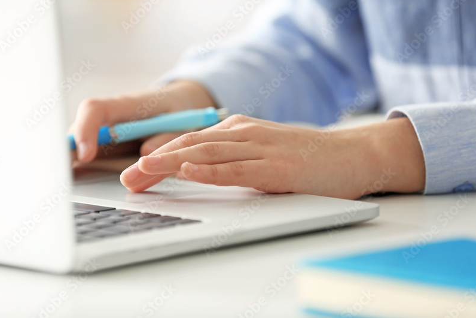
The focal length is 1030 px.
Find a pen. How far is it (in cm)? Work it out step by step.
Location: (158, 125)
Endpoints: (69, 142), (227, 112)
Size in the image = sqrt((227 - 69)^2 + (142 - 112)^2) = 161 px
Physical size ≈ 11.5 cm
Depth = focal length * physical size / size in the image = 1030 * 11.5 / 161 = 73.6 cm
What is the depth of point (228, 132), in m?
0.601
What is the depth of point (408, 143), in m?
0.615
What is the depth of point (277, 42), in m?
0.942
